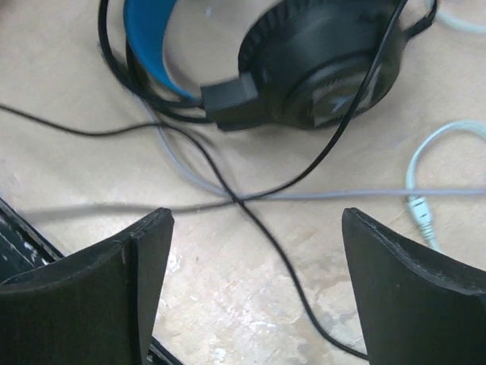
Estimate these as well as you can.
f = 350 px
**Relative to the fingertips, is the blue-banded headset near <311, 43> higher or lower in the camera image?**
higher

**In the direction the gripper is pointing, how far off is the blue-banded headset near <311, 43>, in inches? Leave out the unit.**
3.4

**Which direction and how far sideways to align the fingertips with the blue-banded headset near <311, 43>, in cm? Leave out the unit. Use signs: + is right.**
+2.8

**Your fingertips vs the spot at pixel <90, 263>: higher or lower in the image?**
higher

